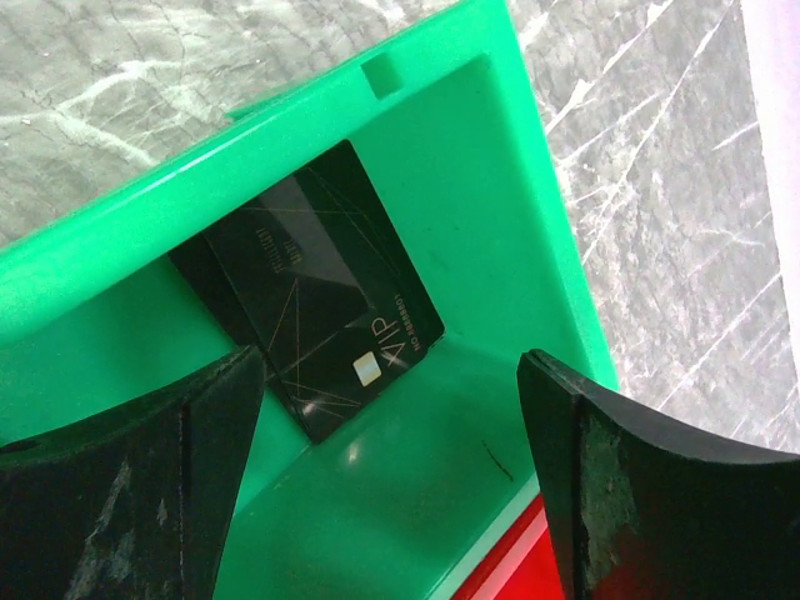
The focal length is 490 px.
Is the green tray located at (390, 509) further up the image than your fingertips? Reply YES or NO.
NO.

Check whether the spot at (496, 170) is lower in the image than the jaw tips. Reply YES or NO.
NO.

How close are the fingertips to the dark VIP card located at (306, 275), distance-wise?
4.0cm.

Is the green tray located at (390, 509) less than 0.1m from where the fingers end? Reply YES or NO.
YES.

